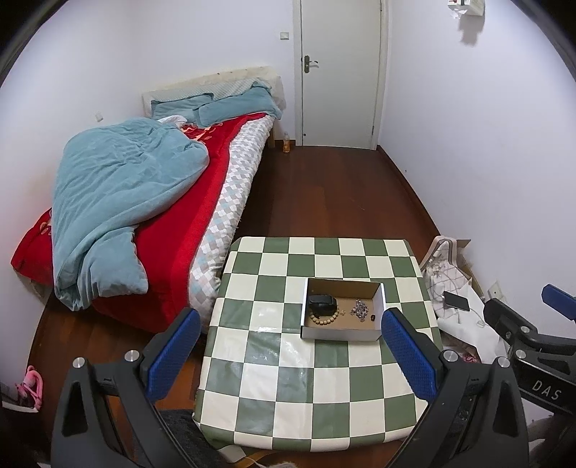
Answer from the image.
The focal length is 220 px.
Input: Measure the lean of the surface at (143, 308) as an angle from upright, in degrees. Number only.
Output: 14
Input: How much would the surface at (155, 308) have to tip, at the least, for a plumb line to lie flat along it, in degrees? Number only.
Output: 16
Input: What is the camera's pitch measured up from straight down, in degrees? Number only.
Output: 47
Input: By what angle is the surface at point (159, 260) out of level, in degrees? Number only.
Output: 5
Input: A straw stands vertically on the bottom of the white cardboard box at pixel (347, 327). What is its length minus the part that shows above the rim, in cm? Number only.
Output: 7
